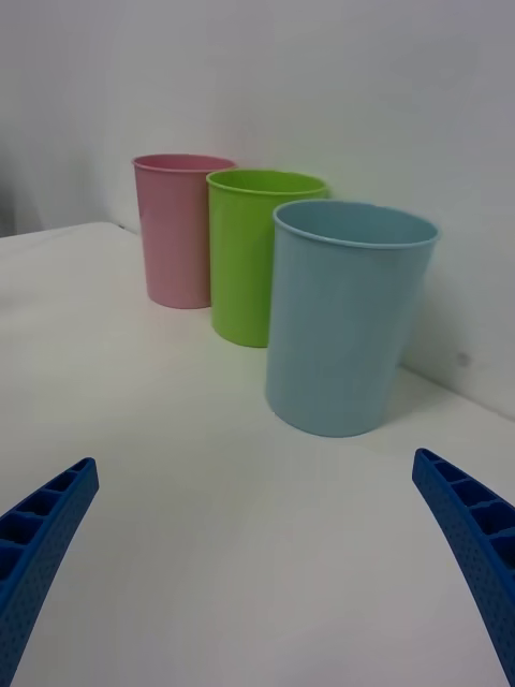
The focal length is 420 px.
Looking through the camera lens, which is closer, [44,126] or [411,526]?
[411,526]

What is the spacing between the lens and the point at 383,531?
1.222 feet

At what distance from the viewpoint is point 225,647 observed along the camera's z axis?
0.29m

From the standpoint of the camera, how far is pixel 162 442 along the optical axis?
0.45 metres

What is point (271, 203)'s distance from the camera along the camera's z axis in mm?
501

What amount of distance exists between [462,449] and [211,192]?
43.2 centimetres

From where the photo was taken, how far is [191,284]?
691mm

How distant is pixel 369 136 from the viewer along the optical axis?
20.91 inches

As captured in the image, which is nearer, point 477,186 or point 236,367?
point 477,186

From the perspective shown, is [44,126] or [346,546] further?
[44,126]

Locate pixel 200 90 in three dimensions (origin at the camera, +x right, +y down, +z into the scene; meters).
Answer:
(-0.090, -0.436, 0.710)

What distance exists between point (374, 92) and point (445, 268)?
0.23 meters

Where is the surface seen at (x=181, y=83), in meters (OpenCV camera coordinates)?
(-0.125, -0.465, 0.736)

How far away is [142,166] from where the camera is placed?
609 mm

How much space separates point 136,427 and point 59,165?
104.9 cm

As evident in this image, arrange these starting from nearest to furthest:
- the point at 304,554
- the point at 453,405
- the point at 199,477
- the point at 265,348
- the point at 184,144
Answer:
the point at 304,554
the point at 199,477
the point at 453,405
the point at 265,348
the point at 184,144

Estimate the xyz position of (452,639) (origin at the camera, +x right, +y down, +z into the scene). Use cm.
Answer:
(14.3, 21.0, 29.9)

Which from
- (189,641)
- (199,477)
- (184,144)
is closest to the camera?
(189,641)

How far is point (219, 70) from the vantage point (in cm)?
66.6

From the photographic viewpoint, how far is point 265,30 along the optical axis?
1.911 feet

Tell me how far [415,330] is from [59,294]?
58.6 cm

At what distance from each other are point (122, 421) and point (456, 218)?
1.478 ft

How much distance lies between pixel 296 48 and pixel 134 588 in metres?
0.65
